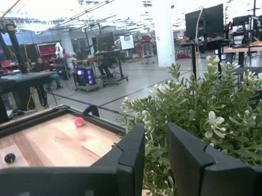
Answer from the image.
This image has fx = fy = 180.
From the camera, how far is the plant at pixel column 155, row 128 in centimetres? Answer in JSON. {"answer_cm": 15.9}
